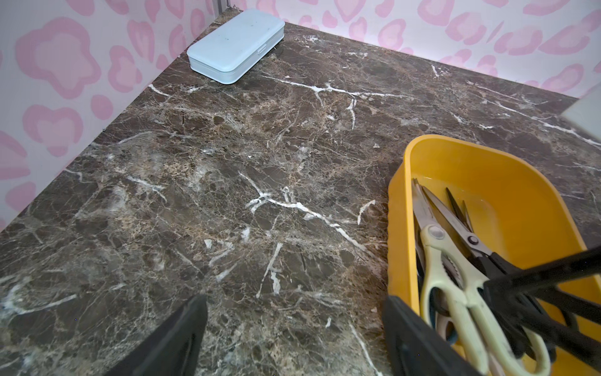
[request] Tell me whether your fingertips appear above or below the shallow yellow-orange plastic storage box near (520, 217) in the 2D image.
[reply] Below
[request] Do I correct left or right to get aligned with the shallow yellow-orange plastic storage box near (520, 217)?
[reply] Right
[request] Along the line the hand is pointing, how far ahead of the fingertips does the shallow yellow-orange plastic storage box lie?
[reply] 13.8 cm
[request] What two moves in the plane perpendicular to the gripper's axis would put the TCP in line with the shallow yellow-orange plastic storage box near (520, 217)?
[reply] Right: 26.1 cm, then down: 5.0 cm
